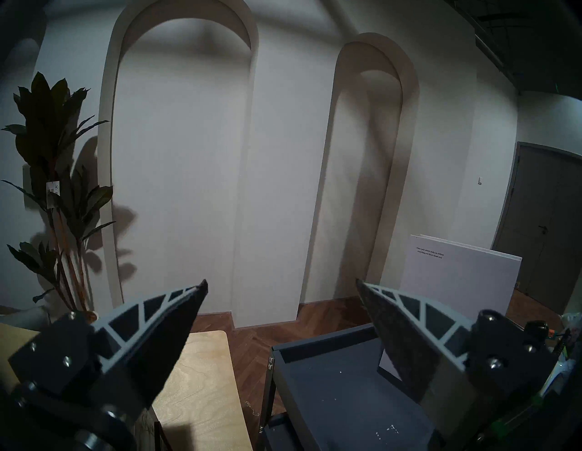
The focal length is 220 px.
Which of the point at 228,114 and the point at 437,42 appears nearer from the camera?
the point at 228,114

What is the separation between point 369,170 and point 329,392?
1.754 m

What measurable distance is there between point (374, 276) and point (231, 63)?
2.039 metres

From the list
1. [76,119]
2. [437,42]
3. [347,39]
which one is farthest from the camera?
[437,42]

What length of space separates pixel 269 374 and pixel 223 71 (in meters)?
1.532

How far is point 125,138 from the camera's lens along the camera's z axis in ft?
3.868

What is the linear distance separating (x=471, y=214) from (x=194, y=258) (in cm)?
333.1

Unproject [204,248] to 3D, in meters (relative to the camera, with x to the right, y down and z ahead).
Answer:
(-0.578, 0.171, 1.537)

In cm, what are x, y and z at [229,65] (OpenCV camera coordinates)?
(-35.2, -97.3, 125.1)

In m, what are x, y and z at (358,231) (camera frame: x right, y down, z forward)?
(0.648, 0.070, 1.959)

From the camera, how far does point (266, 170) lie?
4.387ft

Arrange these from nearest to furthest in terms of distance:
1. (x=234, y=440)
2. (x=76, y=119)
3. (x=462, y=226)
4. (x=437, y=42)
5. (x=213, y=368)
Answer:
1. (x=234, y=440)
2. (x=213, y=368)
3. (x=76, y=119)
4. (x=437, y=42)
5. (x=462, y=226)

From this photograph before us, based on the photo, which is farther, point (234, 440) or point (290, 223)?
point (290, 223)

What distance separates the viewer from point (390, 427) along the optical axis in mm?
299

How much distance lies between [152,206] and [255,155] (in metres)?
0.738

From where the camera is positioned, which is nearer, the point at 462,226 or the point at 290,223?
the point at 290,223

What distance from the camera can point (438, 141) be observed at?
1.764 m

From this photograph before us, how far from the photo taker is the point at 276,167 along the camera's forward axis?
1.352m

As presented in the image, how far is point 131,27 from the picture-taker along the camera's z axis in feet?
3.206

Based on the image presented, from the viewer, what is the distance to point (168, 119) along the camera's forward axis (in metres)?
1.231

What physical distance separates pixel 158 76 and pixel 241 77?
0.495m

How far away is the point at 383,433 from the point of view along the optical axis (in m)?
0.289

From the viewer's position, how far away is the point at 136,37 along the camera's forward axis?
39.84 inches
